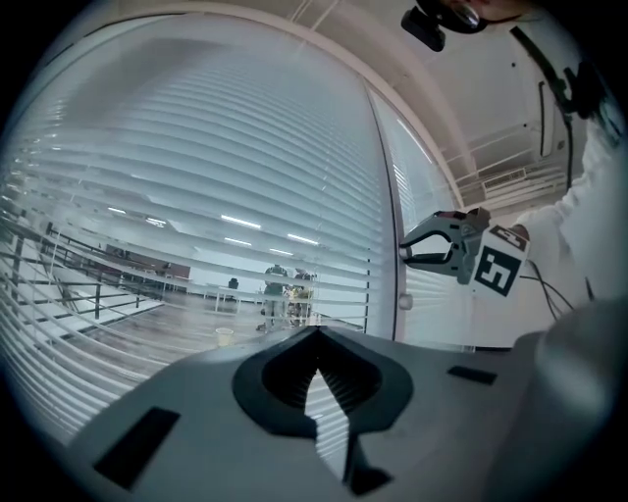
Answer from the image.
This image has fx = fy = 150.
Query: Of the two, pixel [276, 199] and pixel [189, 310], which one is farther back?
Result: pixel [276, 199]
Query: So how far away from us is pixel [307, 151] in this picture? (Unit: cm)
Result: 24.0 centimeters
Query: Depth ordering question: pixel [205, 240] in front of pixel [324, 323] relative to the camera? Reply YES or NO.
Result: YES
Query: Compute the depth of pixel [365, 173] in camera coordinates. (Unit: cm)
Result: 31.4 centimeters
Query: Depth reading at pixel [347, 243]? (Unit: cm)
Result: 24.9 centimeters
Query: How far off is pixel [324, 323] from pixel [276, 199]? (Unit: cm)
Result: 19.0 centimeters
